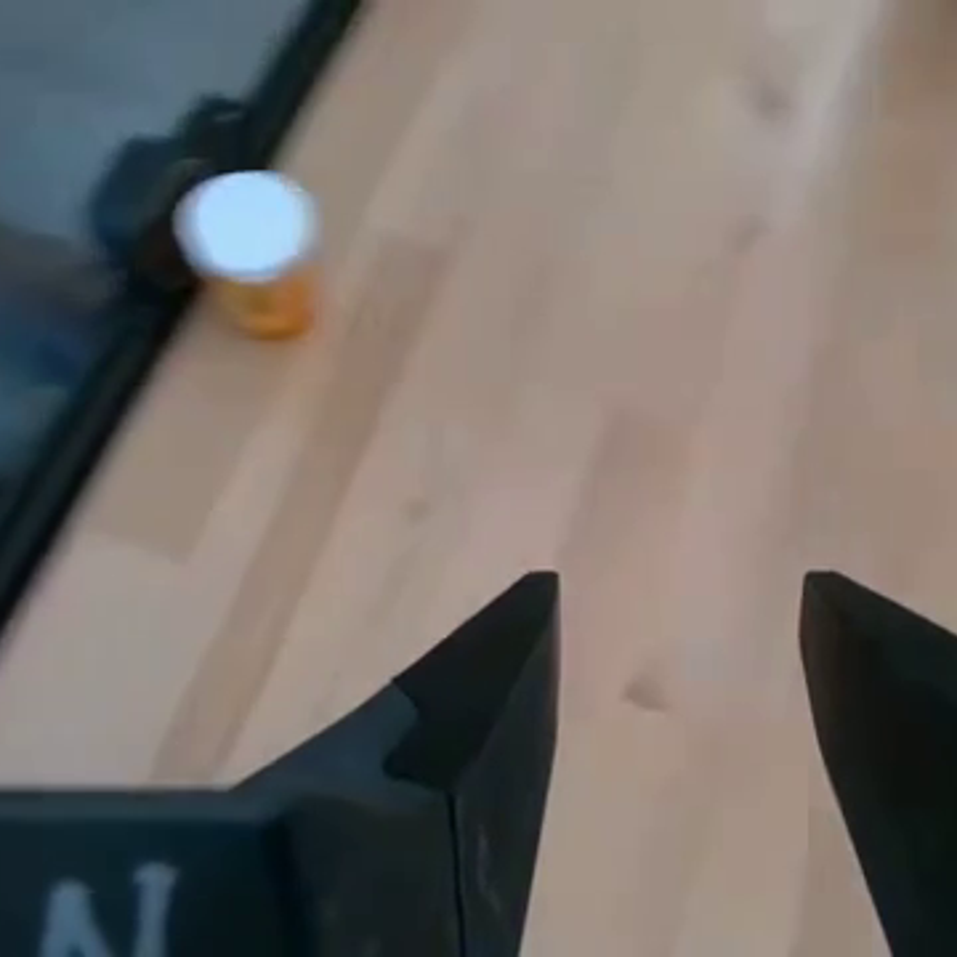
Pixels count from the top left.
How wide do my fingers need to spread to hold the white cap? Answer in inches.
approx. 2.0 inches
